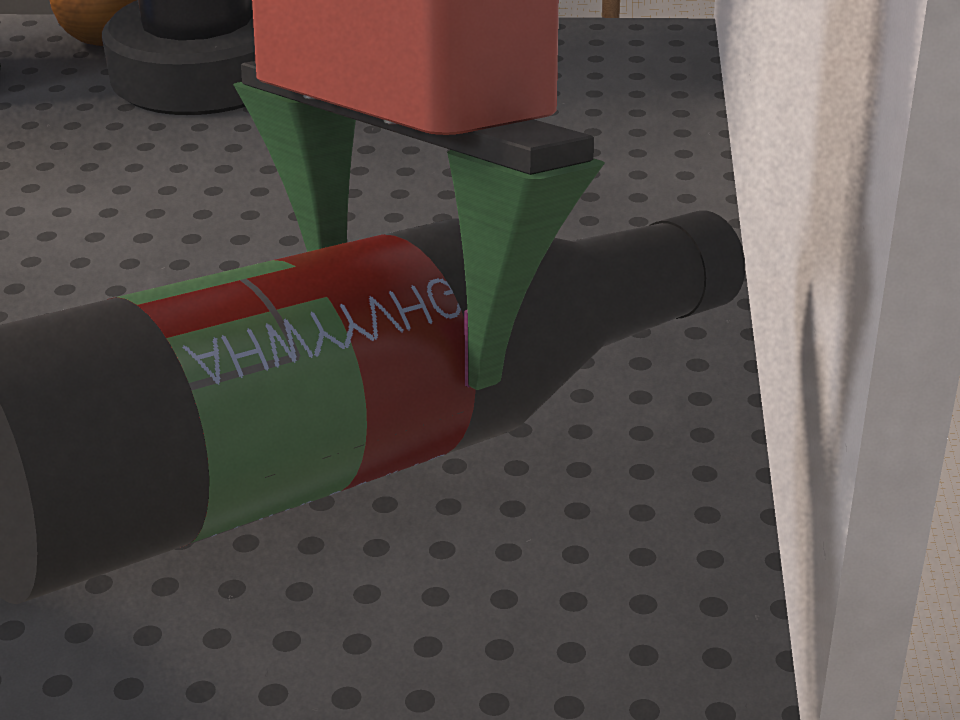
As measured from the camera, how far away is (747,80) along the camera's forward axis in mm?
680

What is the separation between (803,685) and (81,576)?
0.742ft

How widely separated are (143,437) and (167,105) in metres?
0.515

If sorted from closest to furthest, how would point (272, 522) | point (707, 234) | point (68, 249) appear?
point (707, 234)
point (272, 522)
point (68, 249)

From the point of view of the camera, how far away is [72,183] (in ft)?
2.459

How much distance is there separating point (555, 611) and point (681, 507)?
0.069 m

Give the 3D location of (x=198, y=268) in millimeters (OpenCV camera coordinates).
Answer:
(-126, -41, 680)

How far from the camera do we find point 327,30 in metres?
0.355

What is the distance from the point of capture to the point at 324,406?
13.66 inches

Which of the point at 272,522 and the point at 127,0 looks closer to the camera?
the point at 272,522

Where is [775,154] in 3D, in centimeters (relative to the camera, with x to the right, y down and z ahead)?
(10.9, -7.6, 56.0)

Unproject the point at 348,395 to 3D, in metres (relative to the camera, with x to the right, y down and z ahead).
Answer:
(-0.030, 0.008, 0.351)

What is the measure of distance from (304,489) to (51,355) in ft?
0.226

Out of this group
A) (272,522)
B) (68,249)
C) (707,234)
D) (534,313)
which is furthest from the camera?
(68,249)

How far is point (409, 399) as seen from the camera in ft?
1.188

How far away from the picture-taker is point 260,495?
34.5cm

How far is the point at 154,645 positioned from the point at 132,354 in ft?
0.625

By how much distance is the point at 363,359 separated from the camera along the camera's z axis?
353 mm

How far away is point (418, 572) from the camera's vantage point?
514 millimetres

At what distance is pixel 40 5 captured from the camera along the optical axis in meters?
1.807

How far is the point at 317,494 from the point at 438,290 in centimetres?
5.8

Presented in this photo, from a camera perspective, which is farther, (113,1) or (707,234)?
(113,1)

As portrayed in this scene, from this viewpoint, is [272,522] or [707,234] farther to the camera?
[272,522]
